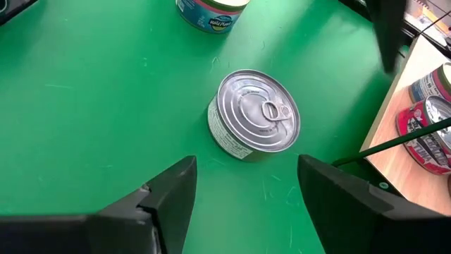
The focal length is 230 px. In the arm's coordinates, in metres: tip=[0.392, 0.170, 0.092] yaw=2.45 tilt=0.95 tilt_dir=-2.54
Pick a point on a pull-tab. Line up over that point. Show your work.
Pull-tab: at (276, 112)
Where the gripper would land: (196, 204)
Error right in the image ≈ 0.063 m
Error up in the image ≈ 0.082 m
Image right, in the arm's axes = (cos(yaw), sin(yaw)) = (cos(2.45), sin(2.45)) = (-0.770, 0.638)
Image up, in the arm's axes = (-sin(yaw), cos(yaw)) = (-0.638, -0.770)
Move = error right × image right + error up × image up = 0.063 × (-0.770, 0.638) + 0.082 × (-0.638, -0.770) = (-0.101, -0.023) m
Target = tip + move = (0.392, 0.170) + (-0.101, -0.023) = (0.291, 0.147) m
Length of the move = √((-0.101)² + (-0.023)²) = 0.104 m
Lined up before the move (within 0.02 m)? 0.104 ≥ 0.02, so no
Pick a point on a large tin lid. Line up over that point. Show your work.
Large tin lid: at (257, 108)
Where the gripper would land: (196, 204)
Error right in the image ≈ 0.042 m
Error up in the image ≈ 0.081 m
Image right, in the arm's axes = (cos(yaw), sin(yaw)) = (cos(2.45), sin(2.45)) = (-0.770, 0.638)
Image up, in the arm's axes = (-sin(yaw), cos(yaw)) = (-0.638, -0.770)
Move = error right × image right + error up × image up = 0.042 × (-0.770, 0.638) + 0.081 × (-0.638, -0.770) = (-0.084, -0.036) m
Target = tip + move = (0.392, 0.170) + (-0.084, -0.036) = (0.308, 0.134) m
Length of the move = √((-0.084)² + (-0.036)²) = 0.091 m
Lined up before the move (within 0.02 m)? 0.091 ≥ 0.02, so no
